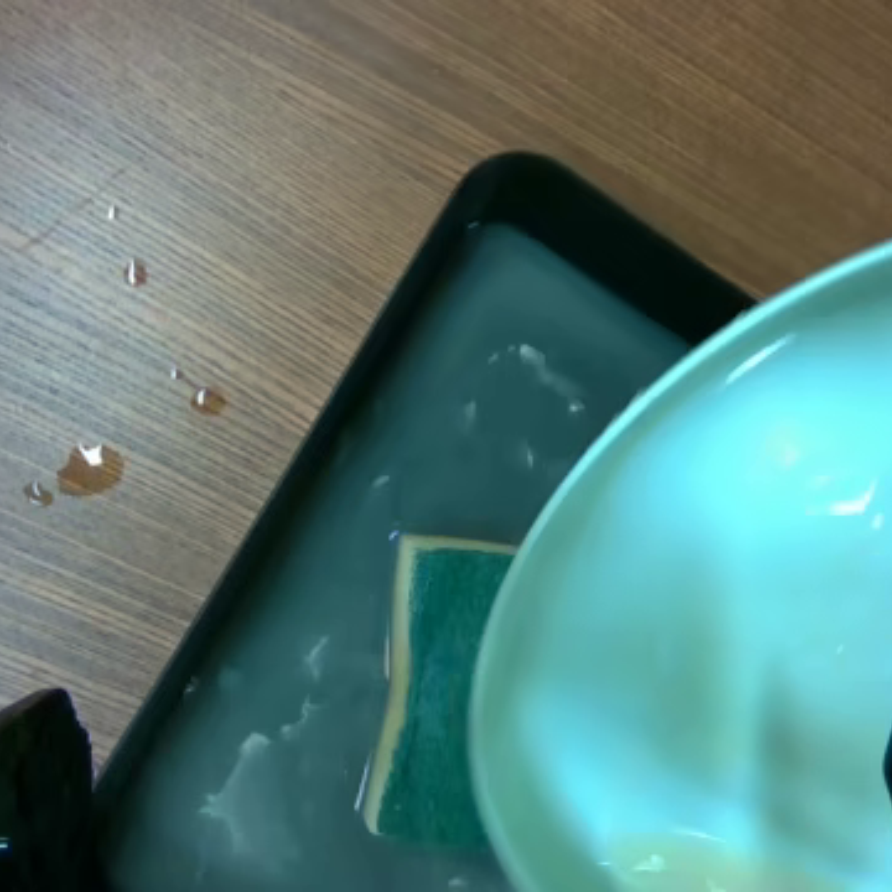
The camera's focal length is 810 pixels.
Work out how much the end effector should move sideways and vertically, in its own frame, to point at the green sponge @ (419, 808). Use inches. The gripper should go 0.8 in to the left and 5.2 in down.
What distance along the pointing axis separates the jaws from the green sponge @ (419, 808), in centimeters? 9.9 cm ahead.
